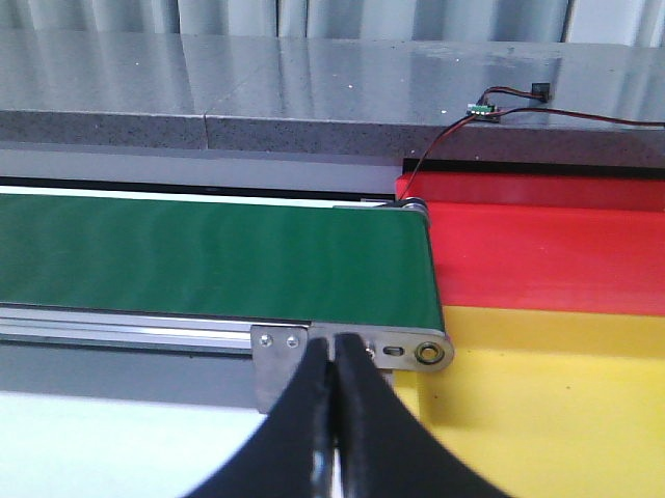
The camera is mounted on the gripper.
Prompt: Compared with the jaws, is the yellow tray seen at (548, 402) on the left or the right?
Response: right

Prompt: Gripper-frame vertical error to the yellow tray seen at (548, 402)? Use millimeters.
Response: 142 mm down

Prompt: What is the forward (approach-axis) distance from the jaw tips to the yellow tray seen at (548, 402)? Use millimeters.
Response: 173 mm

